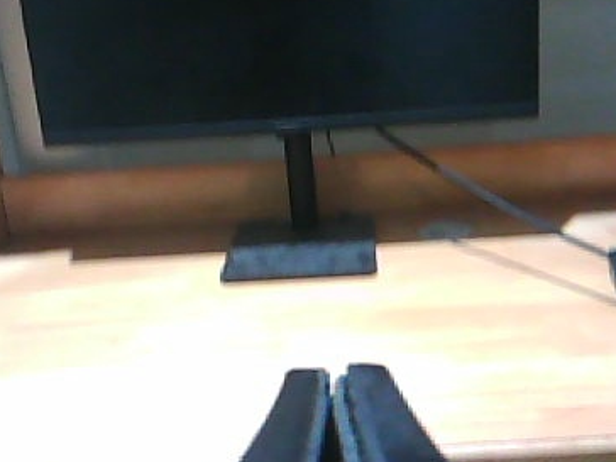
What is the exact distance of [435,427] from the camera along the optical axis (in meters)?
0.64

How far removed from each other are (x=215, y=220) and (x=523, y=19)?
1.532ft

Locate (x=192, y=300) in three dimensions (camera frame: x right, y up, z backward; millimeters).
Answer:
(-121, -73, -886)

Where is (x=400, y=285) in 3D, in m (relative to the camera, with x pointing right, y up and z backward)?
(0.097, -0.057, -0.876)

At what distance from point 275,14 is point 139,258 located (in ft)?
1.10

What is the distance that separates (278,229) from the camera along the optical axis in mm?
1048

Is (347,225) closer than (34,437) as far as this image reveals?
No

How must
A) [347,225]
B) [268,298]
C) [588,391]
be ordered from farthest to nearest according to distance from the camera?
[347,225] > [268,298] > [588,391]

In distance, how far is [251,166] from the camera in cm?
107.6

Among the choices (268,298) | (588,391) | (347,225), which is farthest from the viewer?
(347,225)

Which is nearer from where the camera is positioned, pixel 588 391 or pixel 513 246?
pixel 588 391

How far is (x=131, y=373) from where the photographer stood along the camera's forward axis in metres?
0.75

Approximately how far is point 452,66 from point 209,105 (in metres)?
0.26

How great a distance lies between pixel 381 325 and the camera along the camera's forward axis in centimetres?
79.6

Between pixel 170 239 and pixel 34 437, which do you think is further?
pixel 170 239

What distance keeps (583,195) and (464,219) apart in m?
0.17

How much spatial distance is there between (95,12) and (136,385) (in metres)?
0.39

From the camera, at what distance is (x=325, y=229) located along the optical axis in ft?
3.40

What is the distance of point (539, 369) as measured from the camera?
0.70 metres

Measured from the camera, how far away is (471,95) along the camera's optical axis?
890mm

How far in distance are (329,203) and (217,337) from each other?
1.110ft

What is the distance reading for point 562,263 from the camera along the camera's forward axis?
89.7 centimetres

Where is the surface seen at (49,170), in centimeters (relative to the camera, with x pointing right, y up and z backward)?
(-33.6, 8.0, -111.2)
